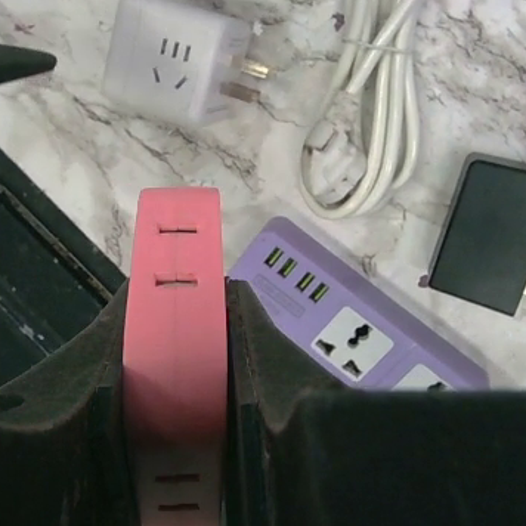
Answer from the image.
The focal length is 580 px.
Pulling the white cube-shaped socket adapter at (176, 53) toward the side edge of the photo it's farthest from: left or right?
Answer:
right
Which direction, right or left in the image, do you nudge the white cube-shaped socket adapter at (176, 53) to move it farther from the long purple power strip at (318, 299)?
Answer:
left
